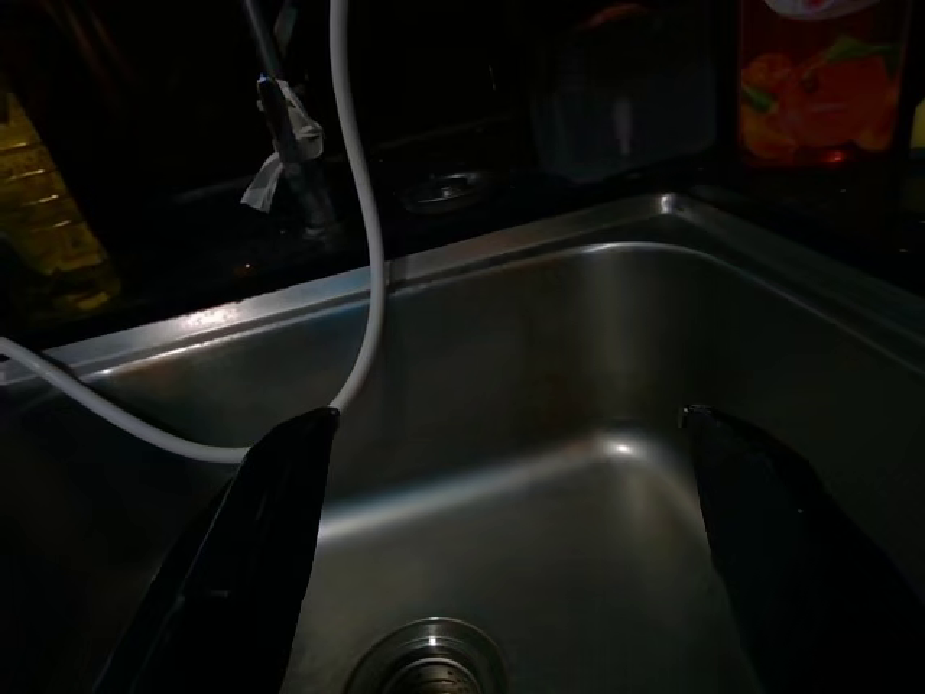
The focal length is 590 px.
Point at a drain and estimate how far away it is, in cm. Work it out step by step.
Pixel: (435, 657)
Endpoints: (364, 656), (499, 656)
Size in pixels = 499 − 364 = 135 px
Real size ≈ 9.7 cm
Depth = focal length × real size / size in pixels = 590 × 9.7 / 135 = 42.4 cm
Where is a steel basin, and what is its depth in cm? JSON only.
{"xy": [512, 495], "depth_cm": 50.4}
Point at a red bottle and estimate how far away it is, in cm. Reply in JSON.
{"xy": [820, 61], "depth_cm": 35.0}
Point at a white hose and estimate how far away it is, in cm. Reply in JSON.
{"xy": [213, 454], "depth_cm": 42.5}
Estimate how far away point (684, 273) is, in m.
0.40
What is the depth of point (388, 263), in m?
0.45
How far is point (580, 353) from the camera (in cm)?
46.7
